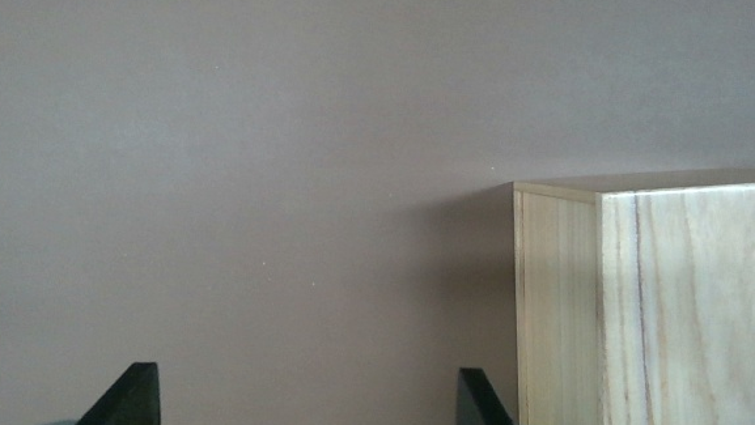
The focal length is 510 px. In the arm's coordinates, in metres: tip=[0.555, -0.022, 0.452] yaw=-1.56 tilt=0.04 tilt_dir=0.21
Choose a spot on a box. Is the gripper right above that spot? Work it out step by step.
Box: pixel (650, 332)
Spot straight below the gripper: (336, 238)
Error right in the image ≈ 0.263 m
Error up in the image ≈ -0.060 m
Image right, in the arm's axes = (cos(yaw), sin(yaw)) = (cos(-1.56), sin(-1.56)) = (0.011, -1.000)
Image up, in the arm's axes = (-sin(yaw), cos(yaw)) = (1.000, 0.011)
Move = error right × image right + error up × image up = 0.263 × (0.011, -1.000) + (-0.060) × (1.000, 0.011) = (-0.057, -0.264) m
Target = tip + move = (0.555, -0.022) + (-0.057, -0.264) = (0.498, -0.286) m
Distance to move = √((-0.057)² + (-0.264)²) = 0.270 m
Lined up (within 0.02 m)? 0.270 ≥ 0.02, so no
